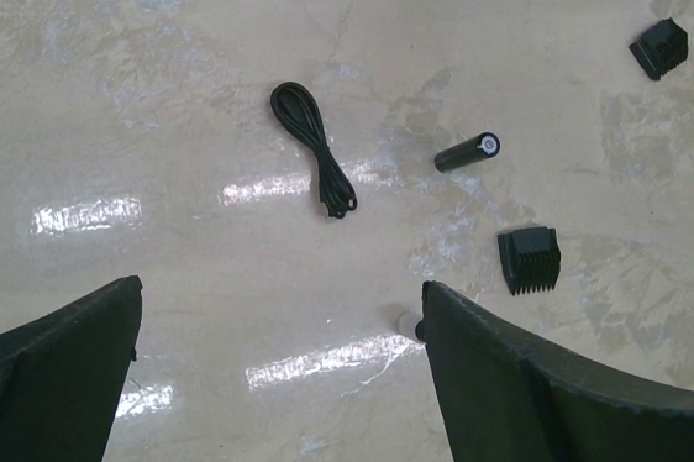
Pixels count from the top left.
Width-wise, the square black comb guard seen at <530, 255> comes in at 4.9 centimeters.
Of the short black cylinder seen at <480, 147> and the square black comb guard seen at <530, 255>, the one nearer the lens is the short black cylinder.
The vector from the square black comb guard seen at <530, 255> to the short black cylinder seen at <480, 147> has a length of 11.5 centimeters.
